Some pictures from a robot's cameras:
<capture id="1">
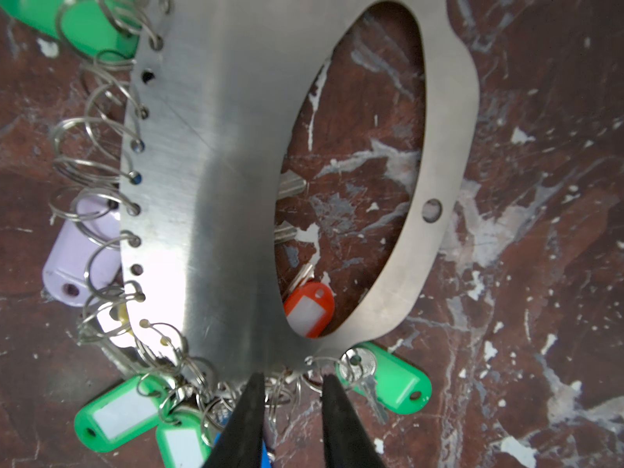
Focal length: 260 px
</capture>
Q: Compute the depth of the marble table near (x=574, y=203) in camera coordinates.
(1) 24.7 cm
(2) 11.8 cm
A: 2
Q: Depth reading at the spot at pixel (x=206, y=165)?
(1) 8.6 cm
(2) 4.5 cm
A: 1
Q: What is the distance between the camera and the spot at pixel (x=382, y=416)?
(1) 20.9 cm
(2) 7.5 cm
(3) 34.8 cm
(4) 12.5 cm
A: 4
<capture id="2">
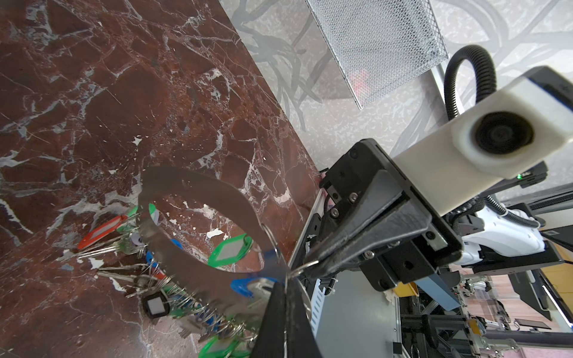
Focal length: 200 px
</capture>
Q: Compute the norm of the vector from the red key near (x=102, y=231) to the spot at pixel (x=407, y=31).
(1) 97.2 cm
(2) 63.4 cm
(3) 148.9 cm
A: 2
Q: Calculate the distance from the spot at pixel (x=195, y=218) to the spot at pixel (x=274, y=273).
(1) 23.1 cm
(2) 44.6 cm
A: 1
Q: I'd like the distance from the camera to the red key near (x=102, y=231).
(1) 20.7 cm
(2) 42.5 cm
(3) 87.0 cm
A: 1
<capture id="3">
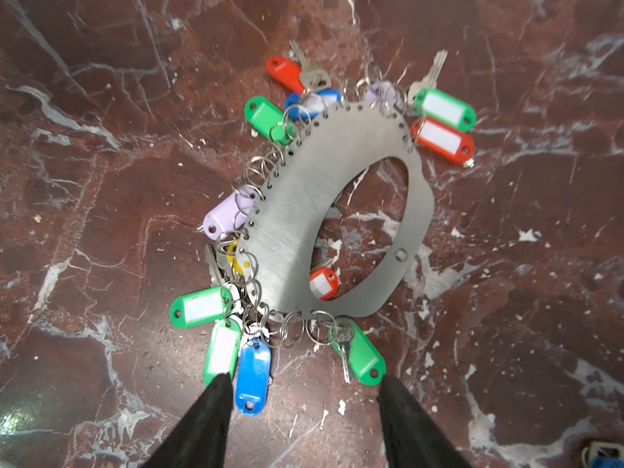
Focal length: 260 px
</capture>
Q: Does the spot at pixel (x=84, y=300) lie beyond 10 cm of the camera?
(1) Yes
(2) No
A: 1
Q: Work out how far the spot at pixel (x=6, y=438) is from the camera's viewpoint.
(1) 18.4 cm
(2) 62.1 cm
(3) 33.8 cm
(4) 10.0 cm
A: 1
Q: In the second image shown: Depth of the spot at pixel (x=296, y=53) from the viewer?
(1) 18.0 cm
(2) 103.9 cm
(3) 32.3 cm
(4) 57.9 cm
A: 4
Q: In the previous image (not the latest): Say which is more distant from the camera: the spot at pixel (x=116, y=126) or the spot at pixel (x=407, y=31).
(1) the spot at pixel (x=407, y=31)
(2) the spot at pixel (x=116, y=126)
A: 1
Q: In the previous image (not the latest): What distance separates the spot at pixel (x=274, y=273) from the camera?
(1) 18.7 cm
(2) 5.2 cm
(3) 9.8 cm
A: 3
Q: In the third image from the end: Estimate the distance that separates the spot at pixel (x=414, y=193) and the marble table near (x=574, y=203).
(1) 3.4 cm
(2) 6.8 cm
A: 2
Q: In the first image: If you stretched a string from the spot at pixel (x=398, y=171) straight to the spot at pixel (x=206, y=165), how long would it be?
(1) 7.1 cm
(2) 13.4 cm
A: 1
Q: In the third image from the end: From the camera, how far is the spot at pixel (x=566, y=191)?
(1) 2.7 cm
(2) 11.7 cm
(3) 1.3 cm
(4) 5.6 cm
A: 2
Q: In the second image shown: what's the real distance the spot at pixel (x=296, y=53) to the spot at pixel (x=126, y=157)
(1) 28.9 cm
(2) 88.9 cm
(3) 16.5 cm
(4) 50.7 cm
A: 4
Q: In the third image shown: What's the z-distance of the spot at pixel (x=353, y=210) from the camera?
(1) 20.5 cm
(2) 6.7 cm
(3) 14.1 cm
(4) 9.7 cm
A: 1
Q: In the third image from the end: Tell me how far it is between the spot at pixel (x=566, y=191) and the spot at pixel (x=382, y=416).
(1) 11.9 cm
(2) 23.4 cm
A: 1
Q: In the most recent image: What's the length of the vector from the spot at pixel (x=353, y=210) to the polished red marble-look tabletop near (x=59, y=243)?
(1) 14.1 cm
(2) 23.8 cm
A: 2
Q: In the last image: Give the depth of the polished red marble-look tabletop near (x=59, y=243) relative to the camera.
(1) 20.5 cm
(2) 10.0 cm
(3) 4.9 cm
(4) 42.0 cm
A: 1
